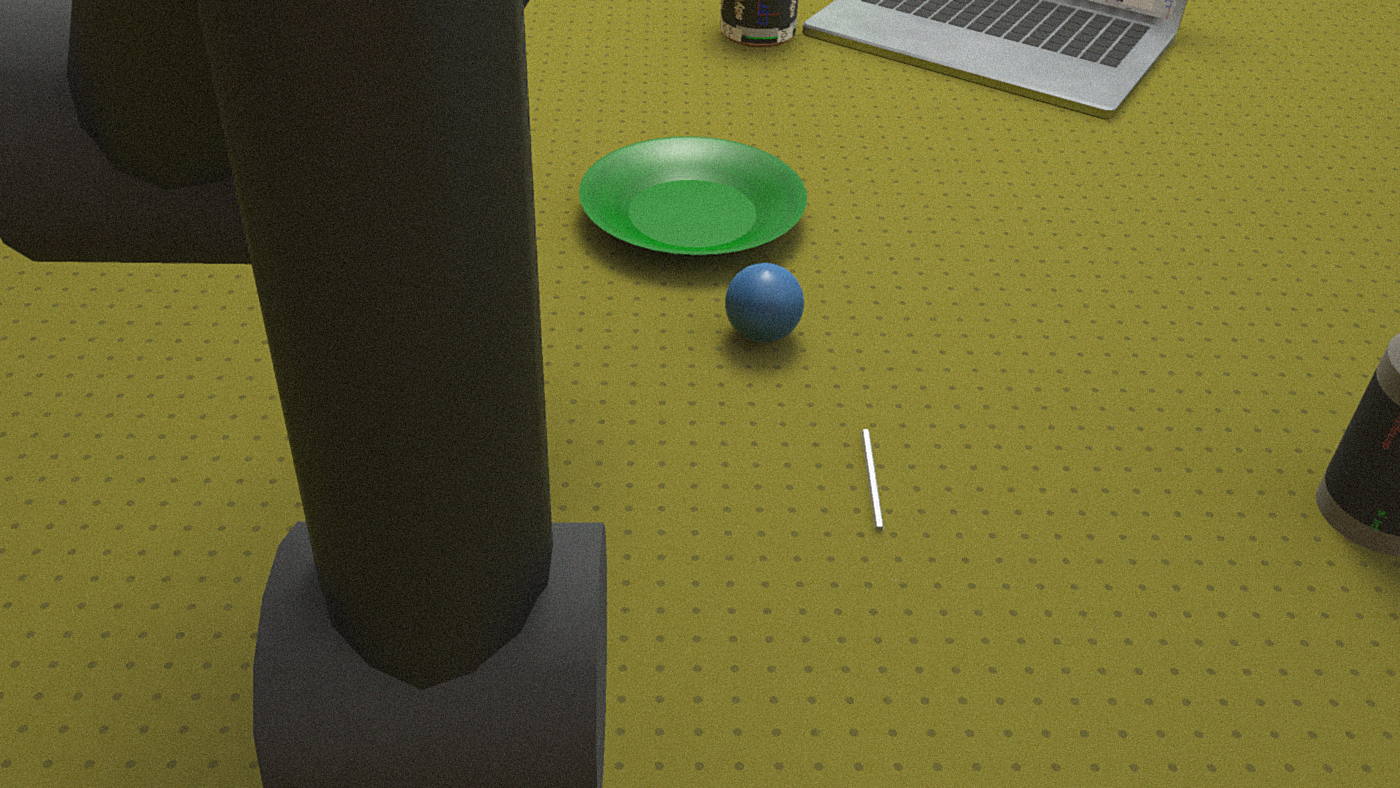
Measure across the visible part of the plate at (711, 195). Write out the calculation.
Actual span ≈ 17.1 cm
Edges: (579, 195), (806, 195)
Span in the image = 806 - 579 = 227 px
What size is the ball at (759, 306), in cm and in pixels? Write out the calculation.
Actual span ≈ 5.0 cm
Edges: (736, 330), (791, 275)
Span in the image = √((791 - 736)² + (330 - 275)²) = 78 px
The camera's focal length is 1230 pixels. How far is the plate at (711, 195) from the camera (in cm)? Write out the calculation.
Depth = focal length · actual span / span in the image = 1230 · 17.1 / 227 = 92.7 cm
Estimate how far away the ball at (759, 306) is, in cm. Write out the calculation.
Depth = focal length · actual span / span in the image = 1230 · 5.0 / 78 = 78.8 cm
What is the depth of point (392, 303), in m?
0.281
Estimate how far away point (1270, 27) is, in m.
1.255
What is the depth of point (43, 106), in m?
0.383
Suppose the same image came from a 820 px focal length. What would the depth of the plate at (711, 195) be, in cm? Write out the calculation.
Depth = focal length · actual span / span in the image = 820 · 17.1 / 227 = 61.8 cm
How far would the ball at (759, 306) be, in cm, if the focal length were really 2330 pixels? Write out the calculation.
Depth = focal length · actual span / span in the image = 2330 · 5.0 / 78 = 149.4 cm
